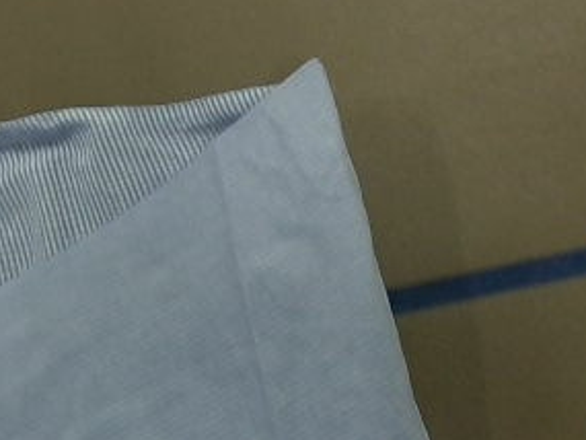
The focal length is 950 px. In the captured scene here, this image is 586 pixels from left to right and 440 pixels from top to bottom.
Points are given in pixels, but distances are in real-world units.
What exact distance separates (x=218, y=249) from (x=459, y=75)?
0.117 m

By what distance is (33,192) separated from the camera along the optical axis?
388 mm

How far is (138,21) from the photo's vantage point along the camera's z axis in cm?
40.6

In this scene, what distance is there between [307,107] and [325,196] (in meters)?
0.038

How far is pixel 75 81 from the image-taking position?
1.323ft

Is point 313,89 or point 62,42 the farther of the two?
point 62,42

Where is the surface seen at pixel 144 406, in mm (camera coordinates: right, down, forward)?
(-55, 70, 355)

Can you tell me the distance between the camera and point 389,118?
0.376 metres

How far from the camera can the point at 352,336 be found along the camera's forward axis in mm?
342

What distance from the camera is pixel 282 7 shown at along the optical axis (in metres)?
0.397

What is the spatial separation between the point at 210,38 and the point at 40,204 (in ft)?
0.328

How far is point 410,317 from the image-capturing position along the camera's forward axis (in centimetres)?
35.4

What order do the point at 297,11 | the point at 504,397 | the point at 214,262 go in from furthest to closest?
the point at 297,11, the point at 214,262, the point at 504,397

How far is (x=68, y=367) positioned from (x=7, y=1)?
17.1 centimetres

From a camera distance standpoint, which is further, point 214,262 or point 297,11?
point 297,11

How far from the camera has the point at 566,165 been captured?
36.1cm

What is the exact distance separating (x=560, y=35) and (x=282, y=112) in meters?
0.111

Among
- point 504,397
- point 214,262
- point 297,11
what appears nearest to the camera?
point 504,397

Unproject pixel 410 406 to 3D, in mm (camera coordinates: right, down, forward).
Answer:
(40, 64, 334)

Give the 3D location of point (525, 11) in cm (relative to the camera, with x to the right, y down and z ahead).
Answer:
(9.1, -8.3, 38.0)

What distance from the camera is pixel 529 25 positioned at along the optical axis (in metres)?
0.378

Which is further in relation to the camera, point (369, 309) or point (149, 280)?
point (149, 280)
